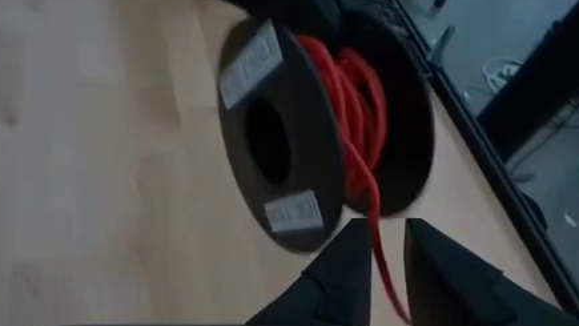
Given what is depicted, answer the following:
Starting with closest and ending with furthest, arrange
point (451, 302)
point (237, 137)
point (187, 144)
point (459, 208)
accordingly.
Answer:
1. point (451, 302)
2. point (237, 137)
3. point (187, 144)
4. point (459, 208)

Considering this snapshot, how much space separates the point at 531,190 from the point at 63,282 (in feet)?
5.96

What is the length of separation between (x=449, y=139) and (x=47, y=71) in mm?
446

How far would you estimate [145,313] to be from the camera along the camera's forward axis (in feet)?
1.08

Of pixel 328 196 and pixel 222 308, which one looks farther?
pixel 222 308

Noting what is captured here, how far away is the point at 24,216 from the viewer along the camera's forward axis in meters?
0.35

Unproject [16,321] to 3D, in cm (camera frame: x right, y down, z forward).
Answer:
(-17.9, 10.5, 31.0)

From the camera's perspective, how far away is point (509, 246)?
452 millimetres

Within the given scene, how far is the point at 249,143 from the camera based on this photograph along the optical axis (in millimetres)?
126

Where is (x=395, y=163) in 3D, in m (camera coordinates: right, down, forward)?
(0.030, 0.000, 0.118)

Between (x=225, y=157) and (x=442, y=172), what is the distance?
0.823 feet

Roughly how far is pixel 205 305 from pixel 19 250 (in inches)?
5.42

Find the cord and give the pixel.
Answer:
(356, 120)

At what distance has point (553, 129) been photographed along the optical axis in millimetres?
1990

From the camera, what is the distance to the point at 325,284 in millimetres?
69

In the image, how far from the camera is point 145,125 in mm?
428

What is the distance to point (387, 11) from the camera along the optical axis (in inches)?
25.01

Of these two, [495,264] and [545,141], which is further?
[545,141]
